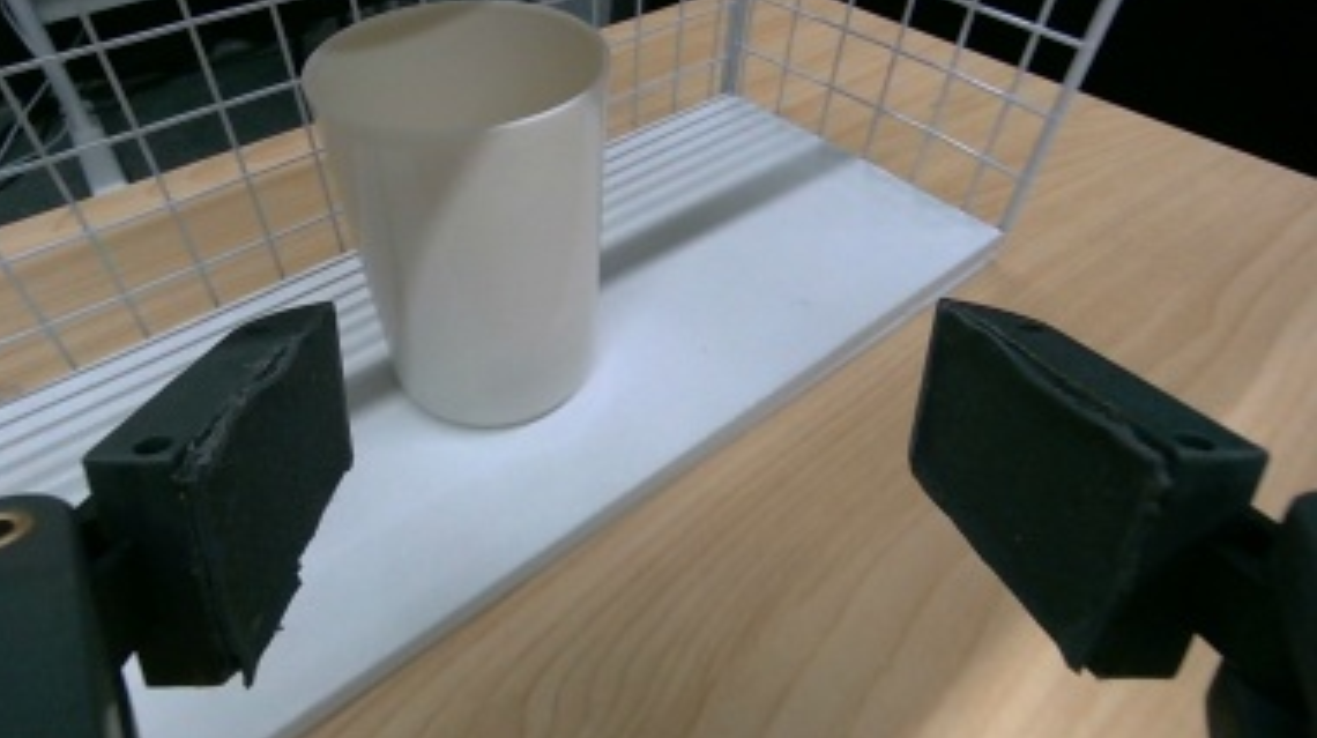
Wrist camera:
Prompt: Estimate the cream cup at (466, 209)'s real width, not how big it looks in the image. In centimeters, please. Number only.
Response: 6.3

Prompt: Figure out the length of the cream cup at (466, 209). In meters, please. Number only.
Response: 0.118

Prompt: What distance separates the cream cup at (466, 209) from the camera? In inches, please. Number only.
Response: 6.7

